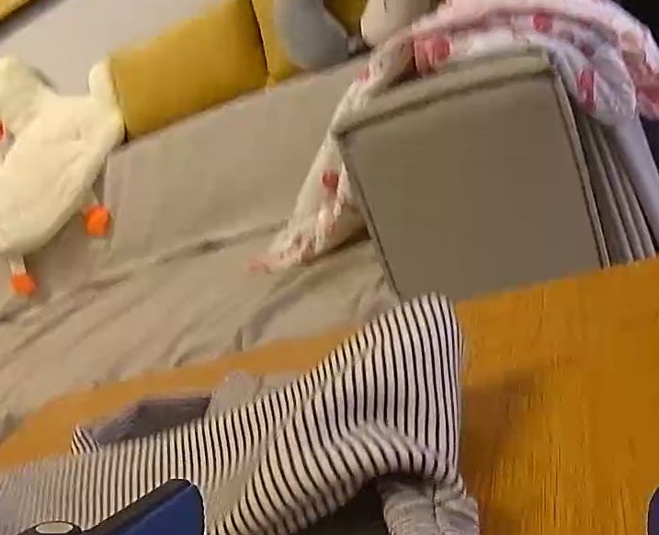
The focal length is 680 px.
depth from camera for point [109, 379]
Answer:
894 millimeters
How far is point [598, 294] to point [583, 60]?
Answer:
478 millimeters
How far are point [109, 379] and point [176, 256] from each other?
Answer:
560 millimeters
